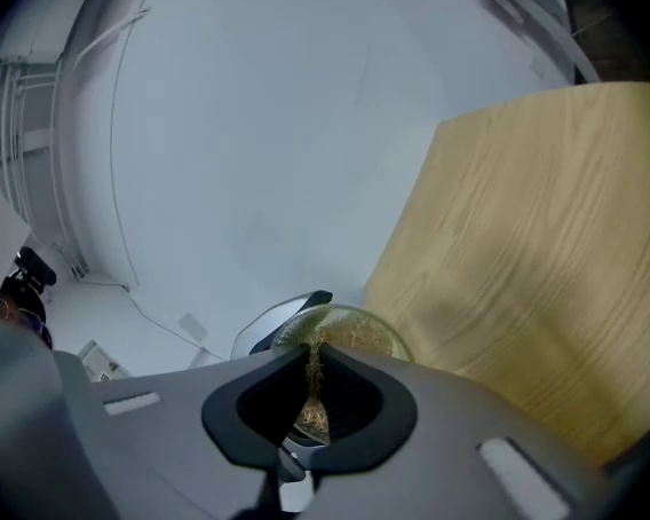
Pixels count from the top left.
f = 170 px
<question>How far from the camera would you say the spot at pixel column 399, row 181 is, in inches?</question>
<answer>18.8 inches</answer>
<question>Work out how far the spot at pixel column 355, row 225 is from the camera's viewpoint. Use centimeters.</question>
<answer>55.5 centimeters</answer>
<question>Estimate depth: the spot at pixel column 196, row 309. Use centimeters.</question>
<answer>86.5 centimeters</answer>
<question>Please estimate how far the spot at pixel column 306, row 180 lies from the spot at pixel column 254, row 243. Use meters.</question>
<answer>0.301 meters</answer>
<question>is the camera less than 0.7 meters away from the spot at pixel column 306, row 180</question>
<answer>Yes</answer>
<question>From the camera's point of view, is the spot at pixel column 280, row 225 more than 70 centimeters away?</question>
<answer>No</answer>
